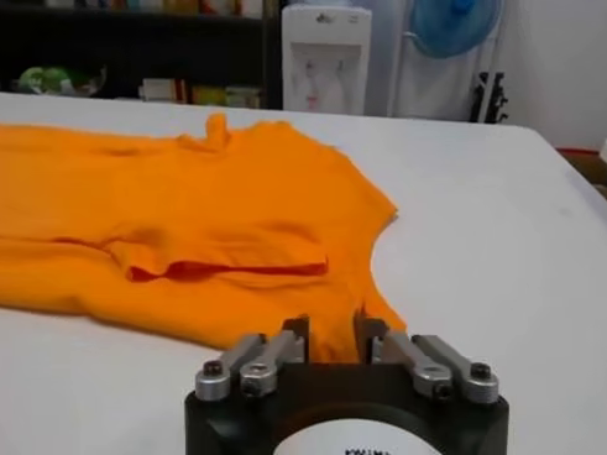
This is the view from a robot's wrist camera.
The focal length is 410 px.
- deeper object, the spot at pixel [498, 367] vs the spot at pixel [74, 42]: the spot at pixel [74, 42]
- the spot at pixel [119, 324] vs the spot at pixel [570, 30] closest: the spot at pixel [119, 324]
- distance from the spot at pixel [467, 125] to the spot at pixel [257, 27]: 135 cm
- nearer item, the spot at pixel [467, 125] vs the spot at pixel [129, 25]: the spot at pixel [467, 125]
